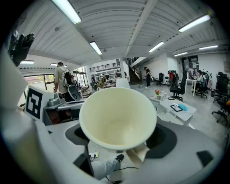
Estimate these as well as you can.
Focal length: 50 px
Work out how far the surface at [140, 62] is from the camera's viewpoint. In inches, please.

About 225 inches.

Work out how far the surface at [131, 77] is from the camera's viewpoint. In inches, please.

About 230 inches.

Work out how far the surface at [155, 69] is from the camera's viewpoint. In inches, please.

About 171 inches.

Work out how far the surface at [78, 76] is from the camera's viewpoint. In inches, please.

About 225 inches.

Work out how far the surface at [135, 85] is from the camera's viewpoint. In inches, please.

About 170 inches.

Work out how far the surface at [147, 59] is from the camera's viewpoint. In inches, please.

About 184 inches.

